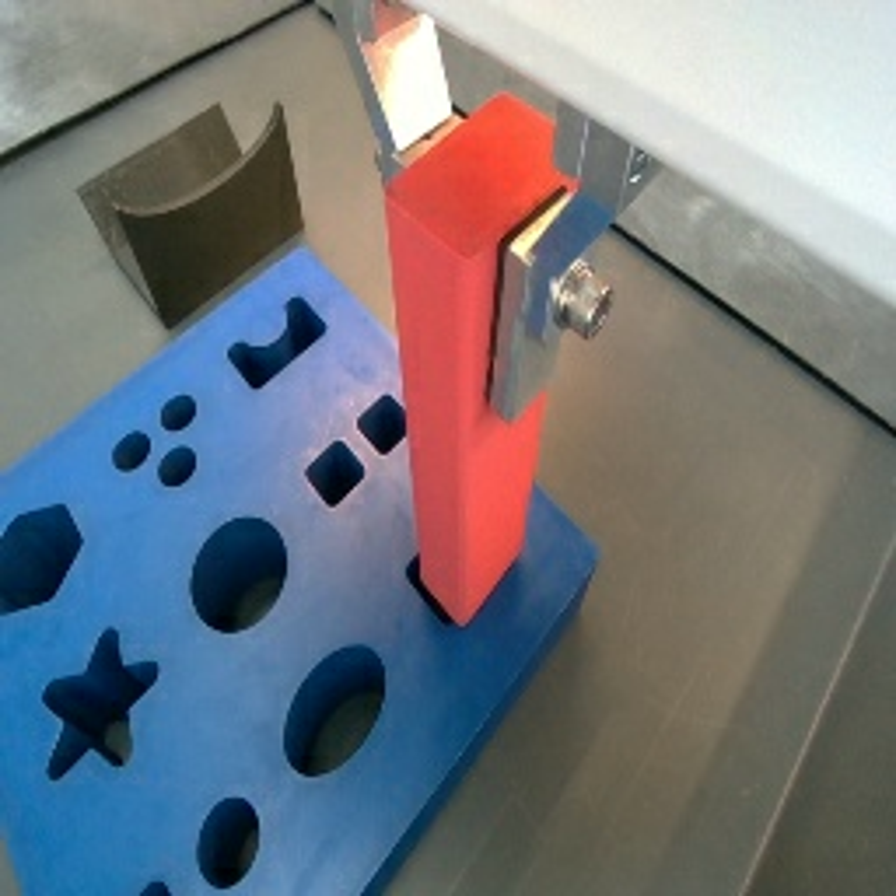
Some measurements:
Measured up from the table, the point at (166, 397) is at 2.0 in.
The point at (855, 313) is 1.1 in above the table.
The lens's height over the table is 10.8 in.
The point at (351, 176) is 0.0 in above the table.
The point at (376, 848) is 2.0 in above the table.
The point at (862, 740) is 0.9 in above the table.
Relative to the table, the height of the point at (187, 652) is 2.0 in.
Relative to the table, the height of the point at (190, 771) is 2.0 in.
